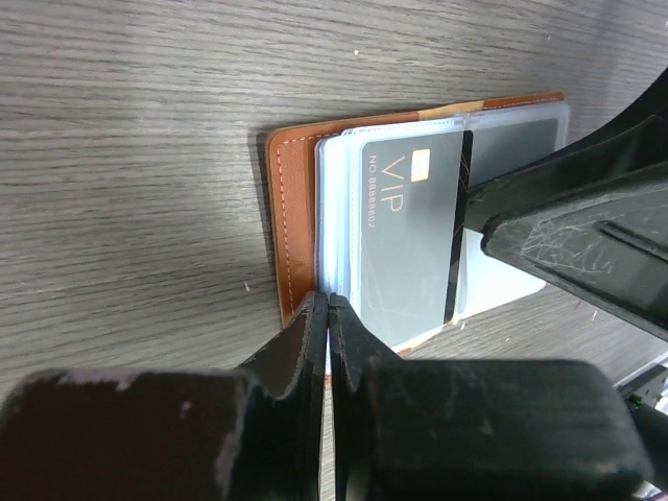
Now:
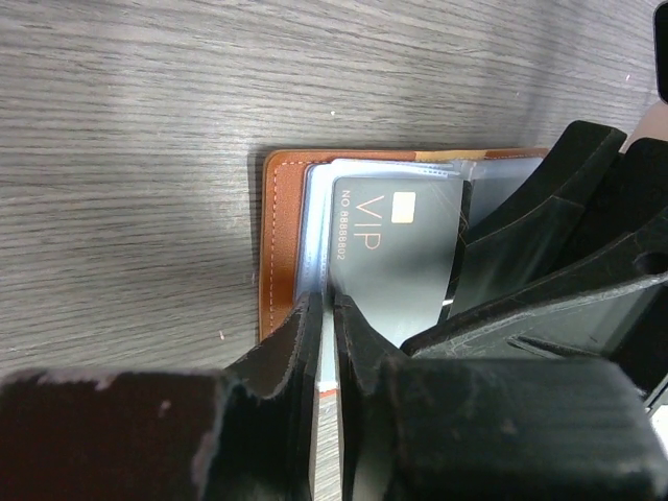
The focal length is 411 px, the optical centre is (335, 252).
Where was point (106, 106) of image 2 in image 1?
[123, 36]
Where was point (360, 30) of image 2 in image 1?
out of view
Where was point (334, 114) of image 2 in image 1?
[357, 53]
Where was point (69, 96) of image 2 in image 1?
[84, 23]
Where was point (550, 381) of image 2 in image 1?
on the gripper
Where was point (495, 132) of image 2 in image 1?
[525, 80]
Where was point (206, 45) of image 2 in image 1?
out of view
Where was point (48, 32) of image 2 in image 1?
out of view
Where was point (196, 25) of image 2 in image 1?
out of view
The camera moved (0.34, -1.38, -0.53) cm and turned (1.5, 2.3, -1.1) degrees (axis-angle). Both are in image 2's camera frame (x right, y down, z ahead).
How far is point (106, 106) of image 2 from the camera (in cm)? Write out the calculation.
In image 1: (123, 36)
Lens distortion: small
With the camera's turn undone = (123, 36) rotated by (-1.5, -2.3, 1.1) degrees = (109, 41)
Shift in y = 41 - 106 = -65 px
Pixels from centre = 41 - 252 = -211 px
Depth = (focal length * move down - pixels from centre * move ahead) / shift = (411 * (-1.38) - (-211) * (-0.53)) / (-65) = (-567.18 - 111.83) / (-65) = -679.01 / (-65) = 10.4 cm
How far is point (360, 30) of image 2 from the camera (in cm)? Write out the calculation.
In image 1: out of view, so can't triangulate
Depth by eye ~ 13.6 cm
